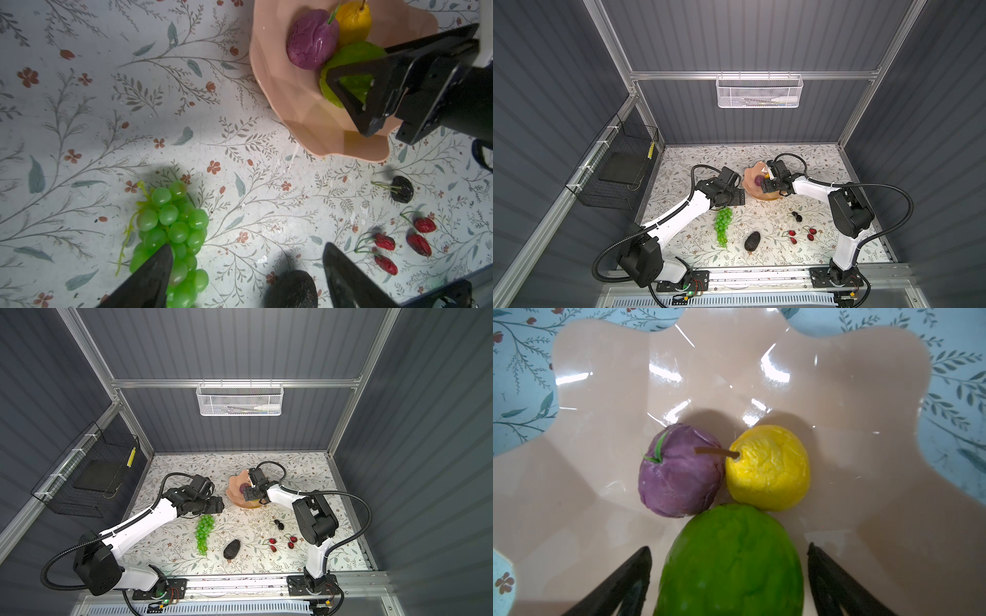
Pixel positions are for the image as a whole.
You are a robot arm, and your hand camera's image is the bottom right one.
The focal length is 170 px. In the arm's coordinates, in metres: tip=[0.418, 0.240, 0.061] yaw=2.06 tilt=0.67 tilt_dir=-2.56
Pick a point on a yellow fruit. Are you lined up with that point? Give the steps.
Yellow fruit: pixel (769, 467)
Spot straight below the gripper: (728, 556)
Offset right in the picture ≈ 0.021 m
Offset up in the picture ≈ 0.044 m
Picture right, in the arm's axes = (cos(yaw), sin(yaw)) = (cos(2.06), sin(2.06)) = (-0.470, 0.883)
Picture up, in the arm's axes = (-sin(yaw), cos(yaw)) = (-0.883, -0.470)
Move = offset right * picture right + offset up * picture up = 0.021 * (-0.470, 0.883) + 0.044 * (-0.883, -0.470) = (-0.049, -0.002) m
New position = tip + move = (0.418, 0.240) + (-0.049, -0.002) = (0.369, 0.238) m
Length of the move = sqrt((-0.049)^2 + (-0.002)^2) = 0.049 m
Lined up (within 0.02 m)? 0.049 >= 0.02, so no
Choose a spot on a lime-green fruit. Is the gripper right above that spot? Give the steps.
Lime-green fruit: pixel (733, 561)
Spot straight below the gripper: (728, 556)
Offset right in the picture ≈ 0.004 m
Offset up in the picture ≈ 0.007 m, after correcting for the viewing angle (in raw pixels, the point is below the landing spot)
Picture right, in the arm's axes = (cos(yaw), sin(yaw)) = (cos(2.06), sin(2.06)) = (-0.470, 0.883)
Picture up, in the arm's axes = (-sin(yaw), cos(yaw)) = (-0.883, -0.470)
Move = offset right * picture right + offset up * picture up = 0.004 * (-0.470, 0.883) + 0.007 * (-0.883, -0.470) = (-0.008, 0.000) m
New position = tip + move = (0.418, 0.240) + (-0.008, 0.000) = (0.410, 0.240) m
Length of the move = sqrt((-0.008)^2 + 0.000^2) = 0.008 m
Lined up (within 0.02 m)? 0.008 < 0.02, so yes
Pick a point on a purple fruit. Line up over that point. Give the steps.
Purple fruit: pixel (680, 470)
Spot straight below the gripper: (728, 556)
Offset right in the picture ≈ -0.025 m
Offset up in the picture ≈ 0.044 m
Picture right, in the arm's axes = (cos(yaw), sin(yaw)) = (cos(2.06), sin(2.06)) = (-0.470, 0.883)
Picture up, in the arm's axes = (-sin(yaw), cos(yaw)) = (-0.883, -0.470)
Move = offset right * picture right + offset up * picture up = -0.025 * (-0.470, 0.883) + 0.044 * (-0.883, -0.470) = (-0.027, -0.043) m
New position = tip + move = (0.418, 0.240) + (-0.027, -0.043) = (0.391, 0.197) m
Length of the move = sqrt((-0.027)^2 + (-0.043)^2) = 0.051 m
Lined up to begin with (within 0.02 m)? 0.051 >= 0.02, so no
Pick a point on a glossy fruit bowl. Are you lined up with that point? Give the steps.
Glossy fruit bowl: pixel (733, 375)
Spot straight below the gripper: (728, 556)
Offset right in the picture ≈ 0.003 m
Offset up in the picture ≈ 0.110 m
Picture right, in the arm's axes = (cos(yaw), sin(yaw)) = (cos(2.06), sin(2.06)) = (-0.470, 0.883)
Picture up, in the arm's axes = (-sin(yaw), cos(yaw)) = (-0.883, -0.470)
Move = offset right * picture right + offset up * picture up = 0.003 * (-0.470, 0.883) + 0.110 * (-0.883, -0.470) = (-0.099, -0.049) m
New position = tip + move = (0.418, 0.240) + (-0.099, -0.049) = (0.319, 0.191) m
Length of the move = sqrt((-0.099)^2 + (-0.049)^2) = 0.110 m
Lined up (within 0.02 m)? 0.110 >= 0.02, so no
